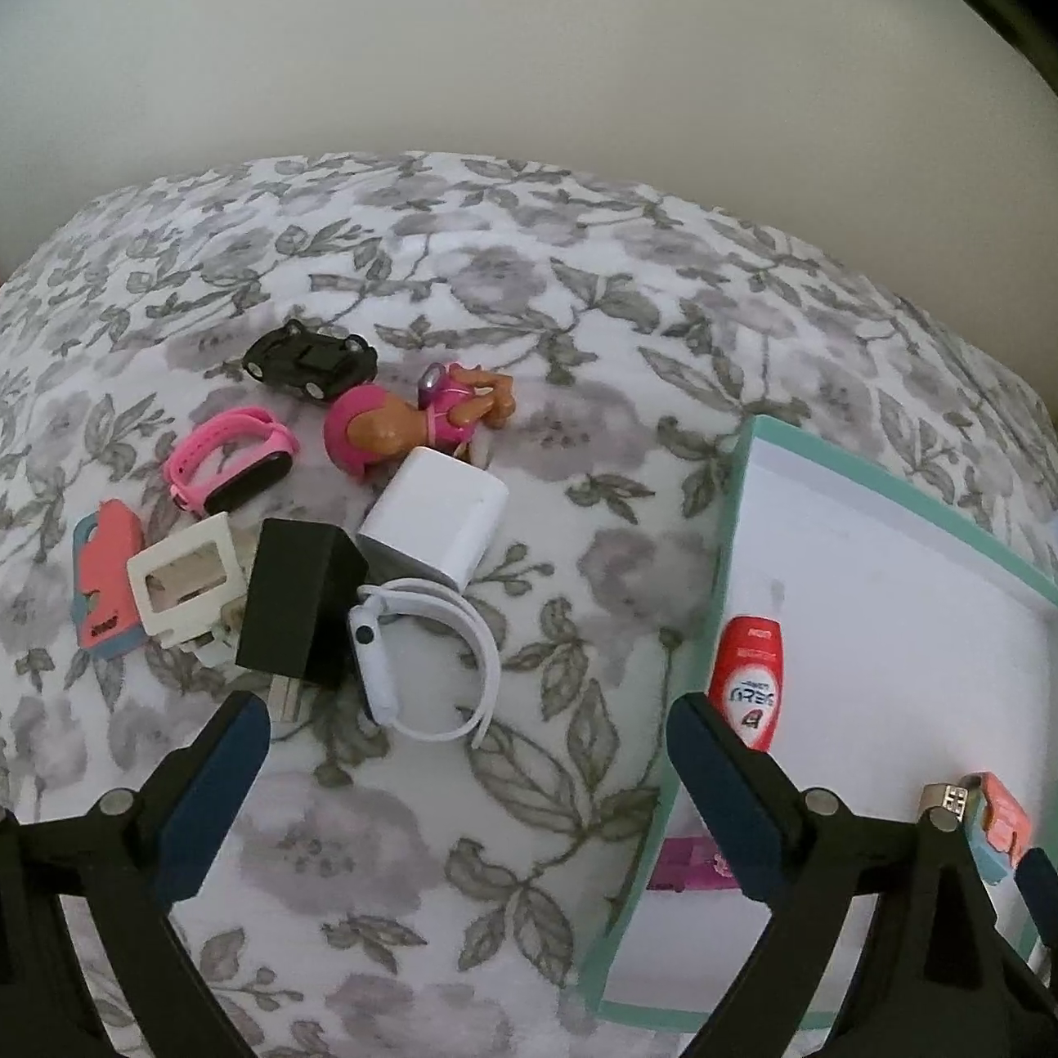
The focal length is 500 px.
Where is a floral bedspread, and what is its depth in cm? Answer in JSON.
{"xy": [396, 897], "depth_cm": 14.8}
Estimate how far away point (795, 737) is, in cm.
15.7
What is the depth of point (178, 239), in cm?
33.8
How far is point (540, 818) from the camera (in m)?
0.158
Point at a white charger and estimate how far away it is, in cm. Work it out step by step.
Pixel: (432, 524)
Edge pixels: (403, 575), (463, 462)
Size in pixels = √((463 - 403)² + (575 - 462)²) = 128 px
Actual size ≈ 4.7 cm
Depth = focal length · actual size / size in pixels = 500 · 4.7 / 128 = 18.4 cm
